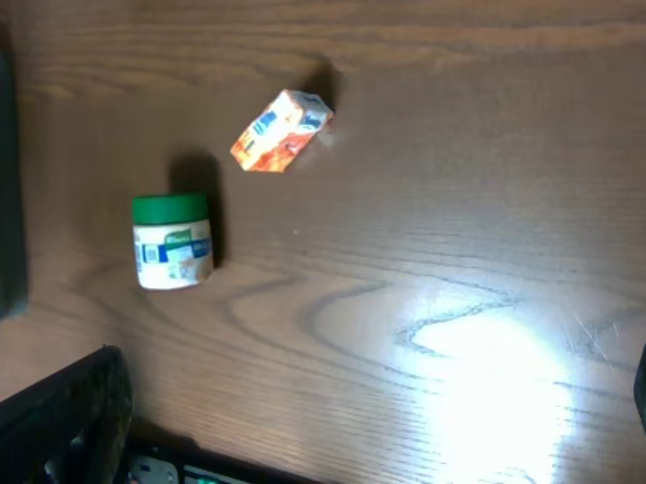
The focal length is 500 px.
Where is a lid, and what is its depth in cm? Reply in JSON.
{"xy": [158, 208], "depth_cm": 44.3}
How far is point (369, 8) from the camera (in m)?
0.41
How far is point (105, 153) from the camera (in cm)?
53.9
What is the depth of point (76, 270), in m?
0.58
